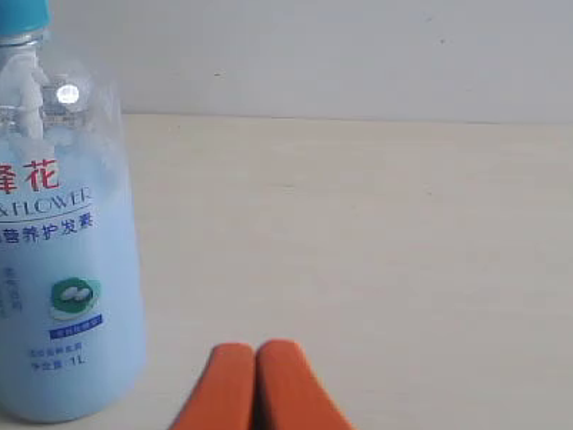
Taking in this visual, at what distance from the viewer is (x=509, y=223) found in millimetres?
540

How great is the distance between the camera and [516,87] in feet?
2.191

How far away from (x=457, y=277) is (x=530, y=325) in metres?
0.058

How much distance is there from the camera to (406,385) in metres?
0.391

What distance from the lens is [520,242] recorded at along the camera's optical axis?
1.697 feet

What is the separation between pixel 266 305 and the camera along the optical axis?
1.471 ft

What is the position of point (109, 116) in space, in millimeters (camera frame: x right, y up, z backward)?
(-82, 46, -323)

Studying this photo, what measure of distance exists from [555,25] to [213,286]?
392mm

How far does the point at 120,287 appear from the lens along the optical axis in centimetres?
34.6

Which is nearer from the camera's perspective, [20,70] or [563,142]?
[20,70]

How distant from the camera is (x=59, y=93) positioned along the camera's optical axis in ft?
0.960

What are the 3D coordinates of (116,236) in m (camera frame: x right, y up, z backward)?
(-0.081, -0.010, -0.332)

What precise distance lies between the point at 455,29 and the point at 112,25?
1.046ft

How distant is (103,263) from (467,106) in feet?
1.494

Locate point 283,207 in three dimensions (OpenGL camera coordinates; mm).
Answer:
(-2, 6, -554)

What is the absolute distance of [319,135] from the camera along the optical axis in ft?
2.208

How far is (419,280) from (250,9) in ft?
1.032

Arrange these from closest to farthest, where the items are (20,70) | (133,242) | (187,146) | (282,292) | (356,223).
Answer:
(20,70) → (133,242) → (282,292) → (356,223) → (187,146)

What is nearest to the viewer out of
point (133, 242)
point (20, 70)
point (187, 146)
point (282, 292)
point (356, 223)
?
point (20, 70)

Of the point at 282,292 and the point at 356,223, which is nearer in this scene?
the point at 282,292

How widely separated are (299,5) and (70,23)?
0.221 m

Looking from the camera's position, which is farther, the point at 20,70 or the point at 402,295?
the point at 402,295

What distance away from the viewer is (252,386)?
0.329 ft
